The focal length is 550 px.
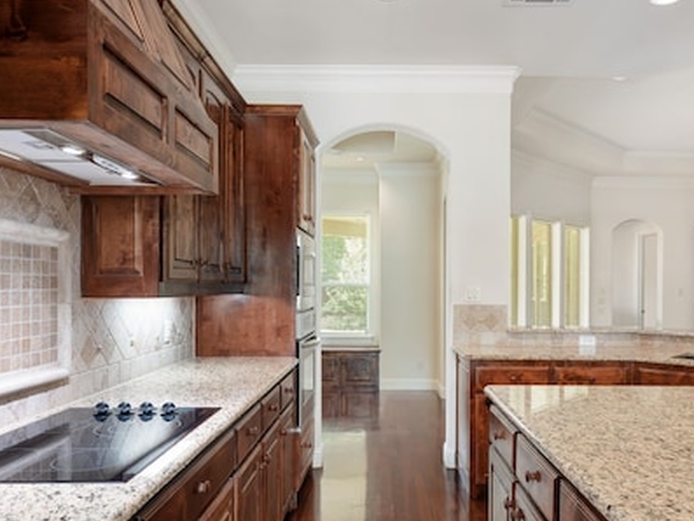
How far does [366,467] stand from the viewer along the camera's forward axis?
4.05 m

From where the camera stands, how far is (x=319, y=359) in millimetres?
4145

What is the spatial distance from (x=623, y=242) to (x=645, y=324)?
1355 millimetres

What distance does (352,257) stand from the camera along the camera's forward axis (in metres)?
7.54

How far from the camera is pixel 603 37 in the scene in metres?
3.57

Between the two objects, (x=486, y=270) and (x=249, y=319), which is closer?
(x=249, y=319)

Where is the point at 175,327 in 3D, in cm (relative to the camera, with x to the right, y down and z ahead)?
(-96, 39, 316)

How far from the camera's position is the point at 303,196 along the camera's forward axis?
11.8 feet

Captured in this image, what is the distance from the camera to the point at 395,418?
5.52 m

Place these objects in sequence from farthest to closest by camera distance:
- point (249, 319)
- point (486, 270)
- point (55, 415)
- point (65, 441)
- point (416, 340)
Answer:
point (416, 340) → point (486, 270) → point (249, 319) → point (55, 415) → point (65, 441)

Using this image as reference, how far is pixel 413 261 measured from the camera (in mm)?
7243

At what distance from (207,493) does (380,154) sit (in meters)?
5.43

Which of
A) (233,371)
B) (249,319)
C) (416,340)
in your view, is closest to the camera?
(233,371)

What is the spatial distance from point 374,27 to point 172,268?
2.10 meters

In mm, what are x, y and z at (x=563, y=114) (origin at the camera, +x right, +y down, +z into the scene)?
(2322, -1551, 5867)

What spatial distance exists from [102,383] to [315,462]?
2.12 m

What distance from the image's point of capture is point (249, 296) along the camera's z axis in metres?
3.43

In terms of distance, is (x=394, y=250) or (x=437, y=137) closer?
(x=437, y=137)

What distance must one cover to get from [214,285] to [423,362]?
480 cm

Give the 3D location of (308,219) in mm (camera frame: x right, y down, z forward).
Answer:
(-254, -273, 3809)

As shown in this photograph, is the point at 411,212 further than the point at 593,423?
Yes

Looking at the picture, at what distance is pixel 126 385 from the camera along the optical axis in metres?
2.51

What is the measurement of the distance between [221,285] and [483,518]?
2.04 metres
